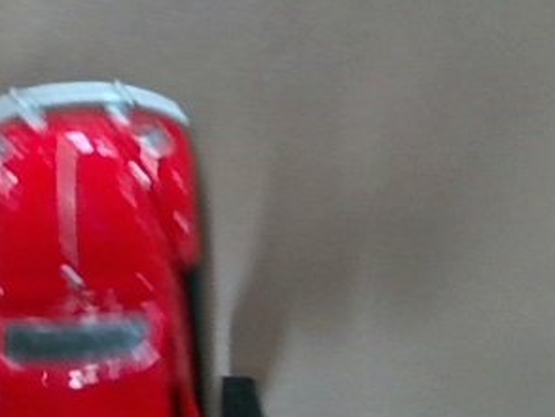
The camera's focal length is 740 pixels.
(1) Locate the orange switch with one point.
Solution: The camera can't see the orange switch from here.
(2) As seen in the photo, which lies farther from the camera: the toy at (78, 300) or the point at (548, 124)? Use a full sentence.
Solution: Comparing the point at (548, 124) and the toy at (78, 300), the more distant object is the point at (548, 124).
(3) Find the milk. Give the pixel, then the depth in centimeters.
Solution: I don't see the milk anywhere in the frame.
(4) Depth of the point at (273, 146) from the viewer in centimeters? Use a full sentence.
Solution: Along the camera's viewing axis, the point at (273, 146) is 15 cm out.
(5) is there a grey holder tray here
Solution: no
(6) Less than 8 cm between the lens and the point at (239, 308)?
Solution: no
